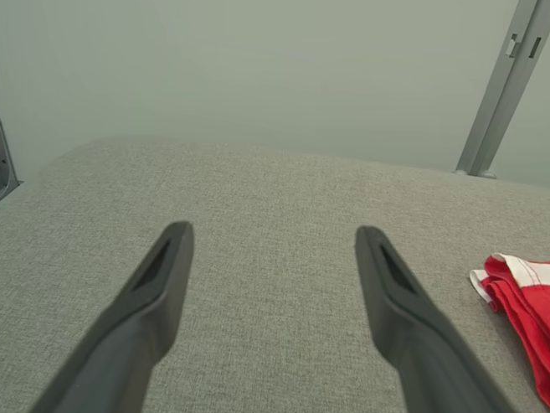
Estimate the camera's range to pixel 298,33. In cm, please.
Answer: 61.7
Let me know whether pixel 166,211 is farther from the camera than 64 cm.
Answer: No
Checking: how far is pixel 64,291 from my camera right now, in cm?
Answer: 25.4
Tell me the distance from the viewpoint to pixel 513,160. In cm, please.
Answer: 71.3
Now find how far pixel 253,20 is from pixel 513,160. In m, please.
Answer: 0.498
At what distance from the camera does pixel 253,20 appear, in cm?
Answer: 60.1
